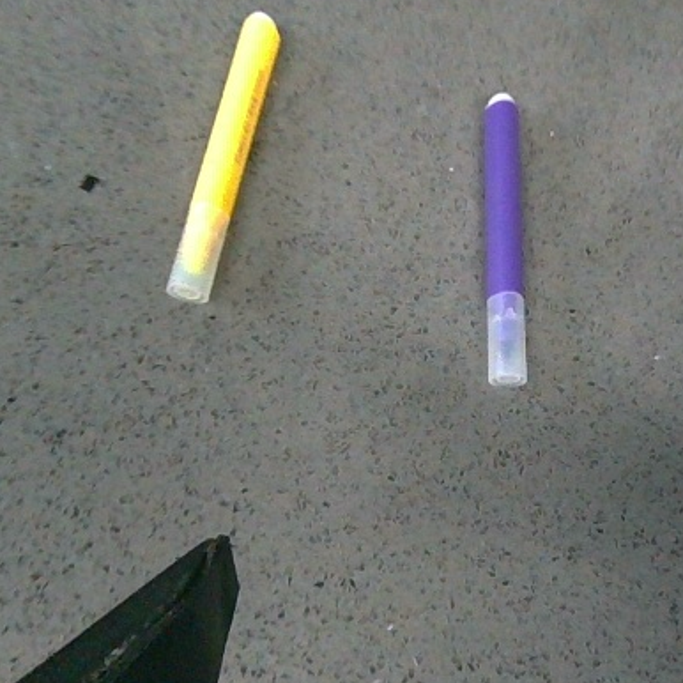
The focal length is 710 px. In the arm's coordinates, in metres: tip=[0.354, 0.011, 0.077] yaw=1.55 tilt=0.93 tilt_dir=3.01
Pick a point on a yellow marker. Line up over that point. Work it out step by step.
Yellow marker: pixel (250, 71)
Going straight down, the gripper lands at: (399, 652)
Error right in the image ≈ -0.076 m
Error up in the image ≈ 0.225 m
Image right, in the arm's axes = (cos(yaw), sin(yaw)) = (cos(1.55), sin(1.55)) = (0.021, 1.000)
Image up, in the arm's axes = (-sin(yaw), cos(yaw)) = (-1.000, 0.021)
Move = error right × image right + error up × image up = -0.076 × (0.021, 1.000) + 0.225 × (-1.000, 0.021) = (-0.227, -0.071) m
Goal = tip + move = (0.354, 0.011) + (-0.227, -0.071) = (0.127, -0.060) m
Length of the move = √((-0.227)² + (-0.071)²) = 0.238 m
Lined up already (within 0.02 m)? 0.238 ≥ 0.02, so no
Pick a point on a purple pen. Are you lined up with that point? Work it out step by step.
Purple pen: pixel (503, 117)
Going straight down, the gripper lands at: (399, 652)
Error right in the image ≈ 0.032 m
Error up in the image ≈ 0.220 m
Image right, in the arm's axes = (cos(yaw), sin(yaw)) = (cos(1.55), sin(1.55)) = (0.021, 1.000)
Image up, in the arm's axes = (-sin(yaw), cos(yaw)) = (-1.000, 0.021)
Move = error right × image right + error up × image up = 0.032 × (0.021, 1.000) + 0.220 × (-1.000, 0.021) = (-0.219, 0.037) m
Goal = tip + move = (0.354, 0.011) + (-0.219, 0.037) = (0.135, 0.048) m
Length of the move = √((-0.219)² + 0.037²) = 0.222 m
Lined up (within 0.02 m)? 0.222 ≥ 0.02, so no
